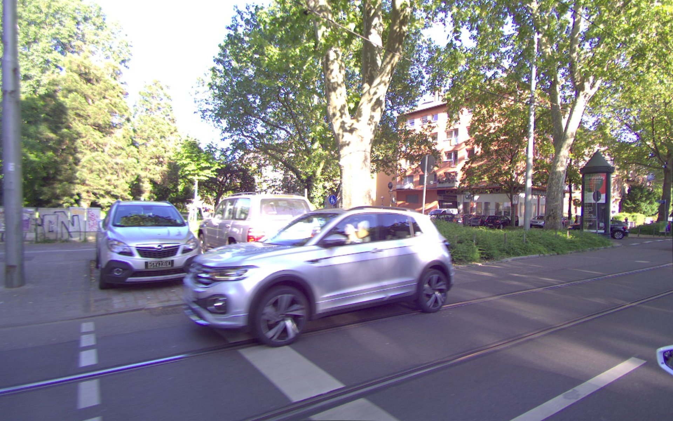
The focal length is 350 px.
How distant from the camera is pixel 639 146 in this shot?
35.7 metres

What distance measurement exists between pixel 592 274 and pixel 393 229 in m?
6.73

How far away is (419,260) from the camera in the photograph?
5146mm

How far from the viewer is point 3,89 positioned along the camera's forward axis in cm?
610

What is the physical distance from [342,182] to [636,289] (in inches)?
297

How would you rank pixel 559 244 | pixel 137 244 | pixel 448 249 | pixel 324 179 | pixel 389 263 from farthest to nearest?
pixel 324 179, pixel 559 244, pixel 137 244, pixel 448 249, pixel 389 263

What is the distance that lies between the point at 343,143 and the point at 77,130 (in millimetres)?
31579

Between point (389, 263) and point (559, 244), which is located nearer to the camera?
point (389, 263)

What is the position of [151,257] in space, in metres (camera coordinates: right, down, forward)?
(-3.38, 0.77, 6.22)

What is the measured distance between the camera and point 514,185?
1367 inches

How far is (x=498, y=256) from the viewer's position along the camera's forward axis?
40.8ft

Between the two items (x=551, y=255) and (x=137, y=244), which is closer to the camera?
(x=137, y=244)

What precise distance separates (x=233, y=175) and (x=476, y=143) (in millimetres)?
29465

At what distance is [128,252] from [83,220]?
8739 mm

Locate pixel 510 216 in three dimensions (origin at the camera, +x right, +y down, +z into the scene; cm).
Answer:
(1746, 31, 3504)

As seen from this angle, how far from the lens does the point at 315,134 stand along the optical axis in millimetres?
11940

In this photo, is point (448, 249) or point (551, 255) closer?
point (448, 249)

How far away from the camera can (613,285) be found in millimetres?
7499

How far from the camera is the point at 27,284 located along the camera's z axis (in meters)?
6.45

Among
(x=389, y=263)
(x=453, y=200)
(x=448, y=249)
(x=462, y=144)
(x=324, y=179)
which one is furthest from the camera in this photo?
(x=453, y=200)

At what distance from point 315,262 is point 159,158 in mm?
46184

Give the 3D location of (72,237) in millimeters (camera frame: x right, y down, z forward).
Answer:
(-9789, 862, 12686)

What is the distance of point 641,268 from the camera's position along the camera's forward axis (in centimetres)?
986
